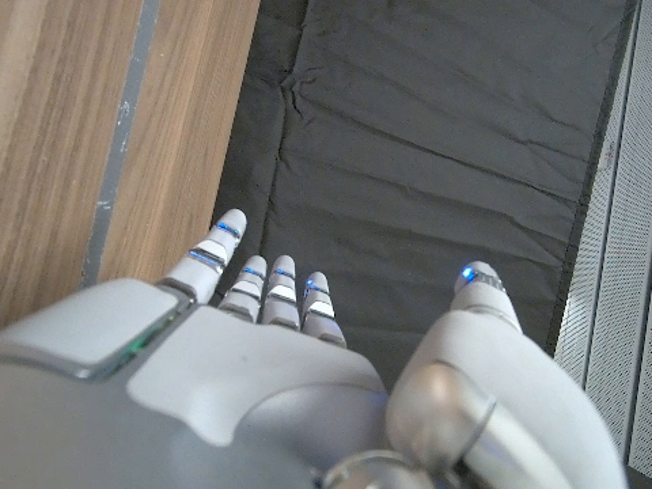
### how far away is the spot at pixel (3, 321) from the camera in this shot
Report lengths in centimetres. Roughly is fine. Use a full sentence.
The camera is separated from the spot at pixel (3, 321) by 15 centimetres.

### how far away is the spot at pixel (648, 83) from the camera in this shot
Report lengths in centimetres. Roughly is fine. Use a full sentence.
The camera is separated from the spot at pixel (648, 83) by 123 centimetres.

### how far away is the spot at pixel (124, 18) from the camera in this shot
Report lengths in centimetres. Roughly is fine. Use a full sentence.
The camera is separated from the spot at pixel (124, 18) by 19 centimetres.

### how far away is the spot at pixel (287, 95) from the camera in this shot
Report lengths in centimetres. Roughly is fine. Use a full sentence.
The camera is separated from the spot at pixel (287, 95) by 57 centimetres.

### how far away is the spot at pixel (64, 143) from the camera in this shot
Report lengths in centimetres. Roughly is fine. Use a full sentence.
The camera is separated from the spot at pixel (64, 143) by 17 centimetres.

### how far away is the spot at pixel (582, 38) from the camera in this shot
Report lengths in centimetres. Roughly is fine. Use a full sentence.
The camera is separated from the spot at pixel (582, 38) by 70 centimetres.

